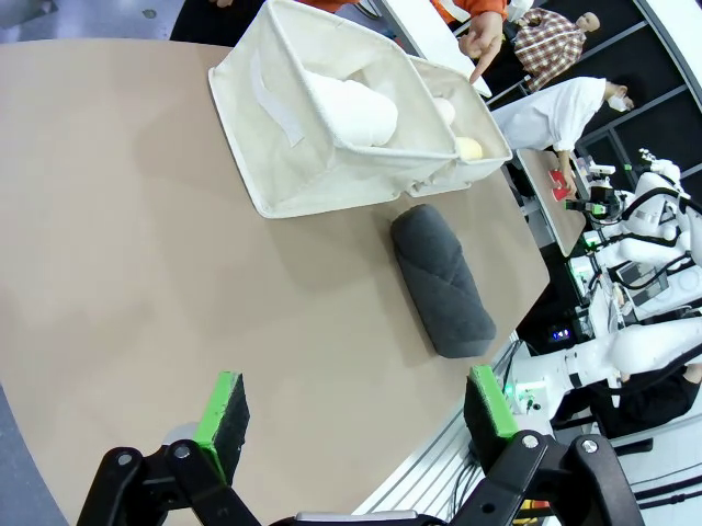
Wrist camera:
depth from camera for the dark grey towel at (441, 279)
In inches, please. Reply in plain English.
Estimated at 20.2in.
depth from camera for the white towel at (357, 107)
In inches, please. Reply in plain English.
Estimated at 19.6in.
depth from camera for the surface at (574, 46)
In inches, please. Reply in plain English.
Estimated at 99.8in.
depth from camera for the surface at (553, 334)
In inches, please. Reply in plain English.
Estimated at 103.6in.
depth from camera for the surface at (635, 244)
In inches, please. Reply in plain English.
Estimated at 63.4in.
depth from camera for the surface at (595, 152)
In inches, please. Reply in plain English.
Estimated at 147.2in.
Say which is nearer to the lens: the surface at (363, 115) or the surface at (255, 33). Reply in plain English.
That would be the surface at (255, 33).
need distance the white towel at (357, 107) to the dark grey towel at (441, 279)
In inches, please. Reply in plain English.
They're about 10.0in apart.
